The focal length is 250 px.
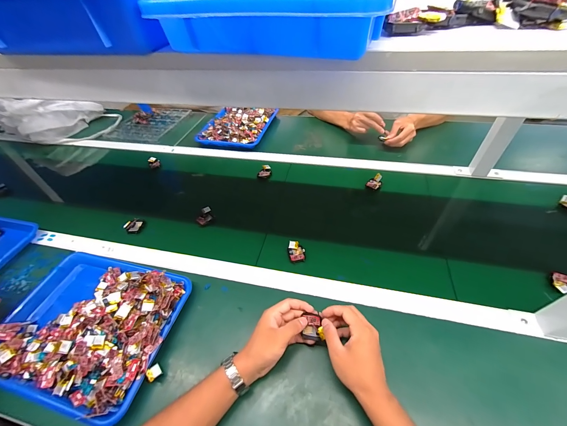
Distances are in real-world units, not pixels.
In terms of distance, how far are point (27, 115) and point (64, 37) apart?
3.132 feet

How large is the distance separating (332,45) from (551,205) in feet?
2.491

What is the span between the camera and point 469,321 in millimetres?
441

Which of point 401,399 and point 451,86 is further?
point 401,399

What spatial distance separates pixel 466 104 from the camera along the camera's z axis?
234mm

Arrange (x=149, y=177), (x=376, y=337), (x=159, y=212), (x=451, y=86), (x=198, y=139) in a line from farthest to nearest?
(x=159, y=212) > (x=149, y=177) > (x=198, y=139) > (x=376, y=337) > (x=451, y=86)

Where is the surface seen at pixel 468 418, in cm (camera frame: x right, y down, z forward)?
(26.9, 29.9, 35.9)

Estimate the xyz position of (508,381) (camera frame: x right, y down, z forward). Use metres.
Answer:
(0.351, 0.263, 0.385)

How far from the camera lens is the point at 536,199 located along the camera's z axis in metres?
0.635

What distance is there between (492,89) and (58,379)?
0.694 meters

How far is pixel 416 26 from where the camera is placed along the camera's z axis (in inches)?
9.20

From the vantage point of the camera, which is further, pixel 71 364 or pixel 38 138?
pixel 38 138

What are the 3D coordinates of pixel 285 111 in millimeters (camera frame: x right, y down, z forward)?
(10, -426, 1041)

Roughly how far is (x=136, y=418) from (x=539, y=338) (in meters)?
0.668

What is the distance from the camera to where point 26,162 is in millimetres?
1138

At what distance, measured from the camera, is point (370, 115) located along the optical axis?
0.778 meters

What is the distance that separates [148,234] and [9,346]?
307 mm

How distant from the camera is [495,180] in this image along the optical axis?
692 mm

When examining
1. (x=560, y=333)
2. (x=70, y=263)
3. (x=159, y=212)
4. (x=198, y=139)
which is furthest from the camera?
(x=159, y=212)

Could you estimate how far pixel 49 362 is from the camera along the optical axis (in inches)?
16.27

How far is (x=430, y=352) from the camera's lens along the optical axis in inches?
16.47

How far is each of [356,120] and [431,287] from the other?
0.540m

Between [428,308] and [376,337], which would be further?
[428,308]
